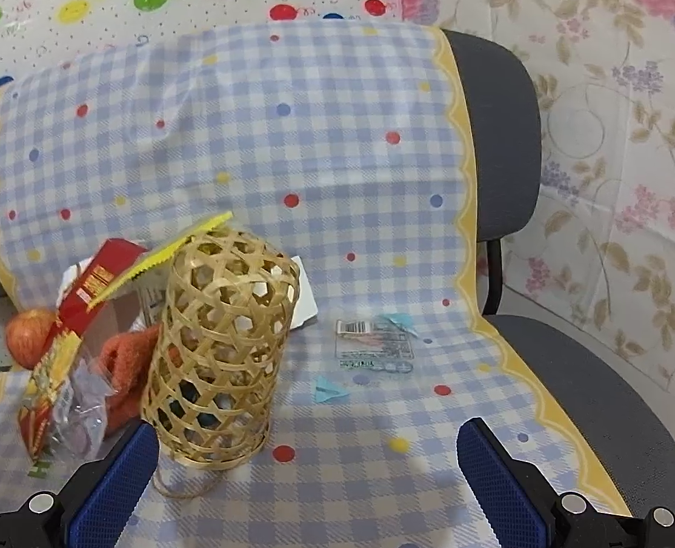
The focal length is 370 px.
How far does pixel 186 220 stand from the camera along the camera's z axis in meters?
0.37

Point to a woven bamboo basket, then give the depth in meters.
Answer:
(222, 350), 0.170 meters

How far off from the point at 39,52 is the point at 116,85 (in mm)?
252

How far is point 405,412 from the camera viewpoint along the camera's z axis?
28.1 centimetres

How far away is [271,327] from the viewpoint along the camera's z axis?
17.7 centimetres

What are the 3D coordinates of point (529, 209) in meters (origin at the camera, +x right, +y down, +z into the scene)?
(0.242, -0.086, 0.423)

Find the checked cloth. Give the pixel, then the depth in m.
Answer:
(303, 544), 0.170 m

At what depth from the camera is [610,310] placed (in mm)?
425

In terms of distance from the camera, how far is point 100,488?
6.0cm

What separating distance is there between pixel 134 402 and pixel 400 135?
36.1 centimetres

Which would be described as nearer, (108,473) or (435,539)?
(108,473)

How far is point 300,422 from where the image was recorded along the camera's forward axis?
0.27 meters

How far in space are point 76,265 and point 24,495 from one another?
0.713 ft

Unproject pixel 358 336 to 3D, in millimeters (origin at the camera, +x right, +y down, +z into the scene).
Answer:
(22, 66, 386)

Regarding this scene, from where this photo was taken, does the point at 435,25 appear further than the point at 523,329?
Yes

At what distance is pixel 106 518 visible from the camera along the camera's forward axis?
0.06m

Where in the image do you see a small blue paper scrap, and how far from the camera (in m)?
[331,392], 0.301 m

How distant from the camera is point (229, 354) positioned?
0.565 ft

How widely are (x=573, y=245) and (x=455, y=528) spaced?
444mm

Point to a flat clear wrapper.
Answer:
(373, 344)
